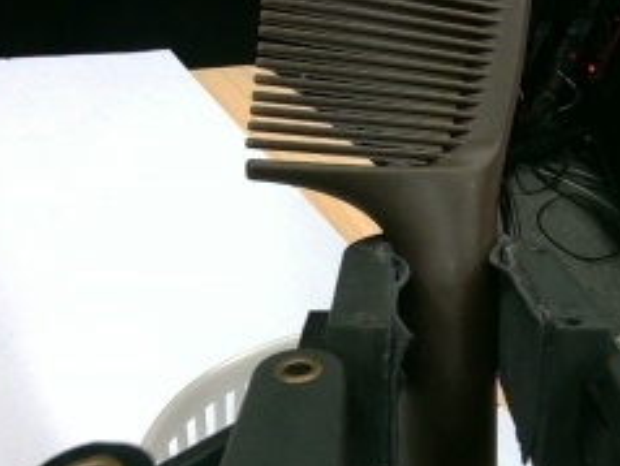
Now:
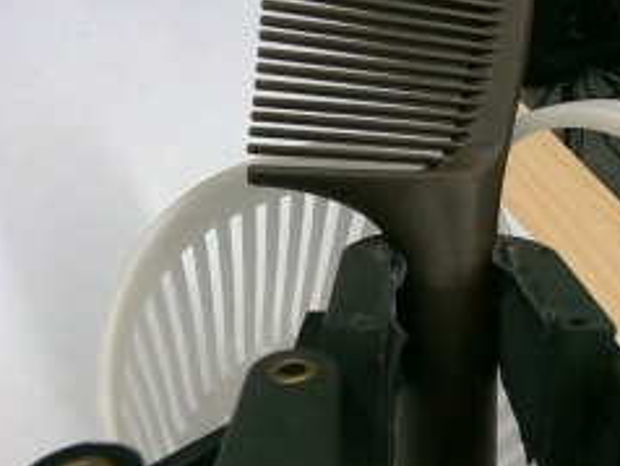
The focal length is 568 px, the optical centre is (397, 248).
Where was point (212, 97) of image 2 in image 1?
[174, 263]
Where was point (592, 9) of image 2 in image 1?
[517, 113]
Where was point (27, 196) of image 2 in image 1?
[9, 377]
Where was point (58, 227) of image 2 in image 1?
[39, 404]
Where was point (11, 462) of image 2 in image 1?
out of view
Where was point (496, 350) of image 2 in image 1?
on the gripper
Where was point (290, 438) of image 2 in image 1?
on the gripper
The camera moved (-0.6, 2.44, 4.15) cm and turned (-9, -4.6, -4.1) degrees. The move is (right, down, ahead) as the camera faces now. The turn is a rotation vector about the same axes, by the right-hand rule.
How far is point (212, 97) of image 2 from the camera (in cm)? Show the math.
In image 1: (174, 263)
Lens distortion: small
Corrected for the turn = (174, 263) rotated by (9, 4.6, 4.1) degrees = (226, 160)
Disparity in y = 160 - 97 = 63 px
Pixels from centre = 160 - 248 = -88 px
Depth = (focal length * move down - pixels from centre * move ahead) / disparity = (568 * 2.44 - (-88) * 4.15) / 63 = (1385.92 - (-365.2)) / 63 = 1751.12 / 63 = 27.8 cm
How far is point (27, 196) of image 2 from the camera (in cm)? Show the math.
In image 1: (9, 377)
Lens distortion: small
Corrected for the turn = (9, 377) rotated by (9, 4.6, 4.1) degrees = (74, 257)
Disparity in y = 257 - 196 = 61 px
Pixels from centre = 257 - 248 = 9 px
Depth = (focal length * move down - pixels from centre * move ahead) / disparity = (568 * 2.44 - 9 * 4.15) / 61 = (1385.92 - 37.35) / 61 = 1348.57 / 61 = 22.1 cm
